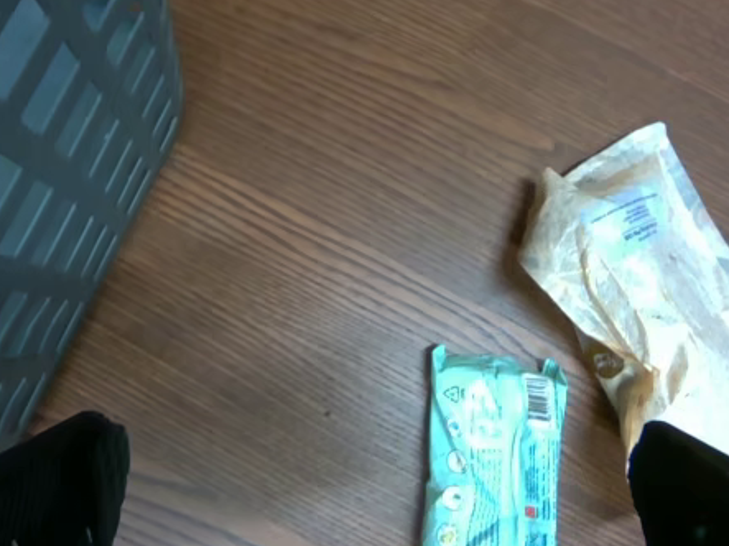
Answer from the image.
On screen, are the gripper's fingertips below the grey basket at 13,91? yes
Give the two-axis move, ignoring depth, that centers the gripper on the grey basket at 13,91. left by 10 centimeters and up by 5 centimeters
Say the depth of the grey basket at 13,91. 14 centimeters
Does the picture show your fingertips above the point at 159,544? yes
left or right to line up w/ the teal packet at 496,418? right
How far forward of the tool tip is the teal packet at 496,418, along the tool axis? 15 centimeters
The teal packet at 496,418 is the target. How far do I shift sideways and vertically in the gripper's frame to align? right by 7 centimeters and down by 14 centimeters
